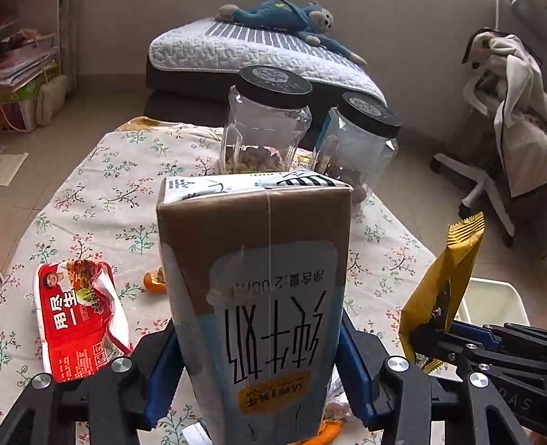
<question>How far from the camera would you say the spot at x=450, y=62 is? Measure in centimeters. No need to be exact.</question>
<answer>103 centimeters.</answer>
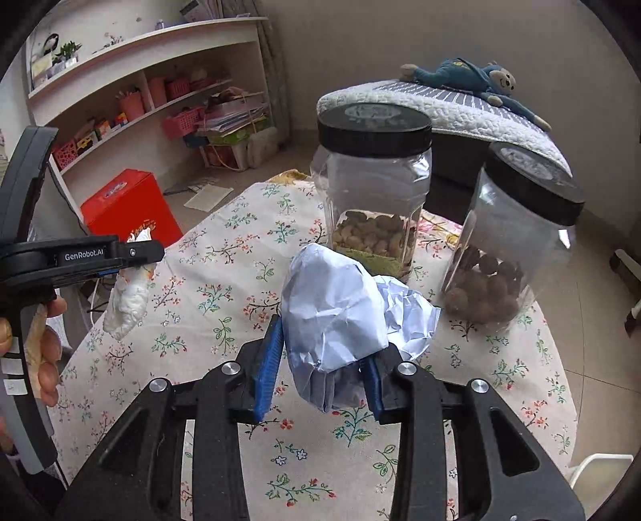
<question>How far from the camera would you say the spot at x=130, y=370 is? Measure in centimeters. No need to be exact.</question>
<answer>20 centimeters.</answer>
